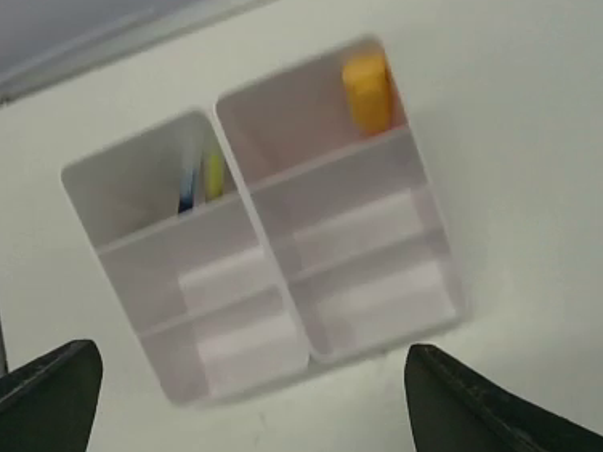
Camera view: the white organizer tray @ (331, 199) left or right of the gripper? Right.
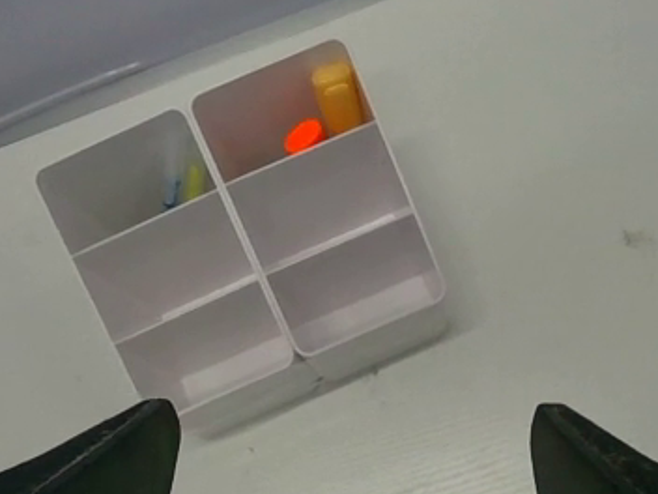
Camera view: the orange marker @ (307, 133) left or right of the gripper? Left.
